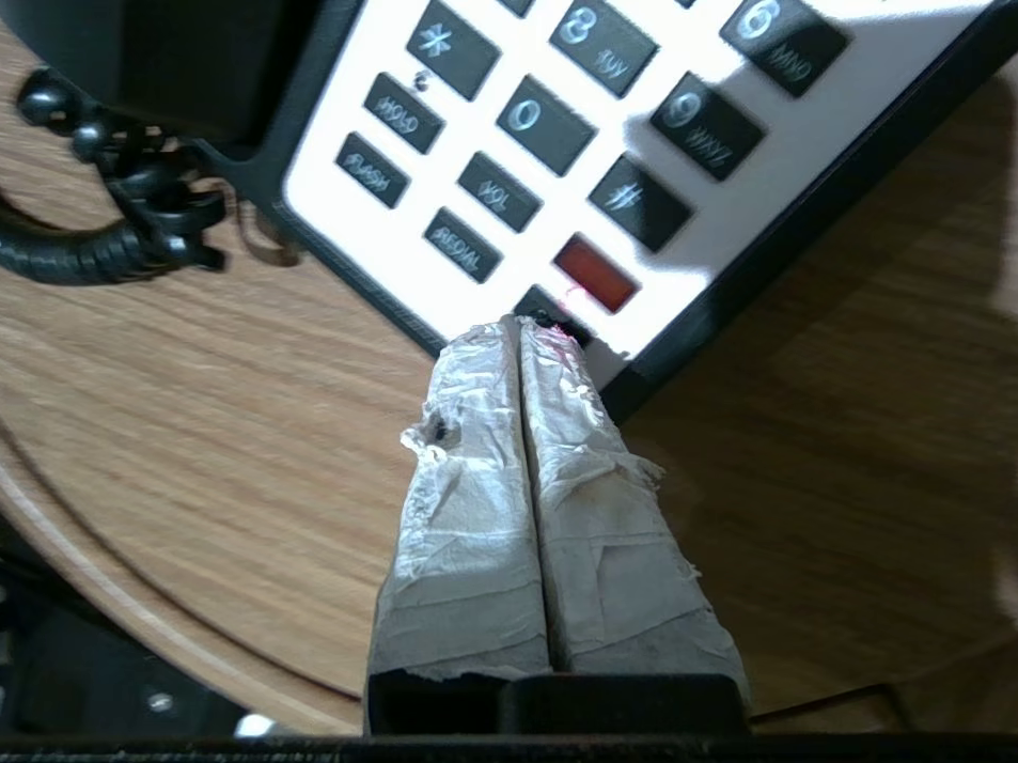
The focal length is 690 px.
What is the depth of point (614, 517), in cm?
8.5
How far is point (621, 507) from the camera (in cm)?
8.6
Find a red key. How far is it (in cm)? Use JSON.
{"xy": [596, 271], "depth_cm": 11.4}
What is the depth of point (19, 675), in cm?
48.1
